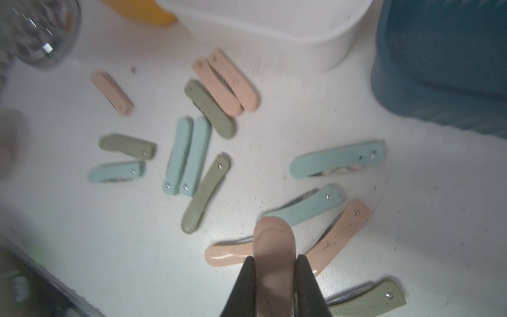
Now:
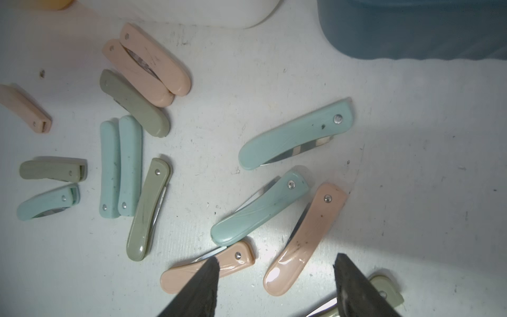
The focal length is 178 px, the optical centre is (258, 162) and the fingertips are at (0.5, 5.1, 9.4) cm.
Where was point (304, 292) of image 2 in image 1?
[324, 284]
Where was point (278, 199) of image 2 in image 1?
[316, 205]
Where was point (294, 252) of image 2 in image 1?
[323, 249]
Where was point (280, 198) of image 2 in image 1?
[318, 205]
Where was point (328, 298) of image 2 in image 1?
[343, 292]
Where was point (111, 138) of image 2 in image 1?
[186, 131]
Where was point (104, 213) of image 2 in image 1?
[166, 189]
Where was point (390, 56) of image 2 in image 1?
[420, 118]
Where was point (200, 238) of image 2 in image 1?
[243, 225]
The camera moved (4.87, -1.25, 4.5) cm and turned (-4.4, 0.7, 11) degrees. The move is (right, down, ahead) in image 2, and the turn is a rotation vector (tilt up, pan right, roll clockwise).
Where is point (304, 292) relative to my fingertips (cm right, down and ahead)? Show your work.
In image 1: (324, 284)
Lens distortion: small
With the camera's turn undone = (324, 284) rotated by (4.4, -0.7, -11) degrees = (338, 251)
Parallax in y = 251 - 292 = -41 px
Pixels from centre = 251 - 162 = 89 px
Depth = (focal length × move down - pixels from centre × move ahead) / parallax = (178 × (-1.25) - 89 × 4.5) / (-41) = (-222.5 - 400.5) / (-41) = -623 / (-41) = 15.2 cm
Right of the camera ≈ 3.9 cm
Down from the camera ≈ 10.4 cm
Offset = (right, down, depth) - fingertips = (3.9, 10.4, 15.2) - (0.5, 5.1, 9.4) = (3.4, 5.3, 5.8) cm
Would the fingertips close on that exact spot? no
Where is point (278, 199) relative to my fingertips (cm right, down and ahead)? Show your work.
In image 1: (316, 205)
Lens distortion: small
With the camera's turn undone = (316, 205) rotated by (4.4, -0.7, -11) degrees = (319, 179)
Parallax in x = 319 - 278 = 41 px
Pixels from centre = 319 - 258 = 61 px
Depth = (focal length × move right - pixels from centre × move ahead) / parallax = (178 × 4.87 - 61 × 4.5) / 41 = (866.86 - 274.5) / 41 = 592.36 / 41 = 14.4 cm
Right of the camera ≈ 1.6 cm
Down from the camera ≈ 2.8 cm
Offset = (right, down, depth) - fingertips = (1.6, 2.8, 14.4) - (0.5, 5.1, 9.4) = (1.1, -2.3, 5.0) cm
Would the fingertips close on that exact spot? no
